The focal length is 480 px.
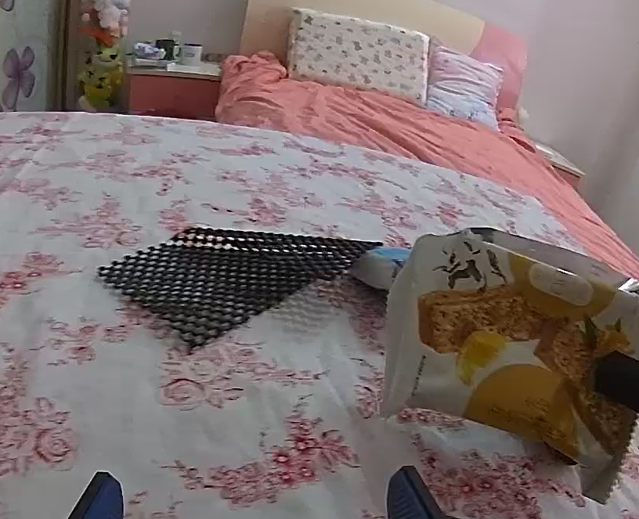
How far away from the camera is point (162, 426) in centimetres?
17.2

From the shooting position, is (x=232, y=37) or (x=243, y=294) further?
(x=232, y=37)

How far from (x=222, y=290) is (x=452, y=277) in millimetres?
121

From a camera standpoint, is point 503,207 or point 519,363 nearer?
point 519,363

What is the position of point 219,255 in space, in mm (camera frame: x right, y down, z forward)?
(-58, -3, 280)

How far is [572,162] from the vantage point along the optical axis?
2.895 meters

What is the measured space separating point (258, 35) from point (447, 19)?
969 mm

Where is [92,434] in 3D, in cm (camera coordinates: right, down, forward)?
(-8.5, 6.4, 15.9)

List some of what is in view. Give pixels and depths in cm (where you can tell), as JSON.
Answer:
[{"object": "black mesh", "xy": [227, 288]}, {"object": "held wrapper", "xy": [511, 354], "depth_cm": 18.5}]

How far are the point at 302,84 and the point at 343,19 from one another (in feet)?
1.496

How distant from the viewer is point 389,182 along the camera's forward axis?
1.518 feet

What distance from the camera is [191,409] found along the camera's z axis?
183 millimetres

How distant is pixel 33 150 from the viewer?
1.182 ft

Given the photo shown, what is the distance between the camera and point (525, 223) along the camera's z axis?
19.35 inches

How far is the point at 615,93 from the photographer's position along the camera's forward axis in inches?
104.18

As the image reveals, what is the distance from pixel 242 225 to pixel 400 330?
6.15 inches

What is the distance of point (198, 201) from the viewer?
0.335 m

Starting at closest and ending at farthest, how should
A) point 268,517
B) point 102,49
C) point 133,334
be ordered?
point 268,517
point 133,334
point 102,49
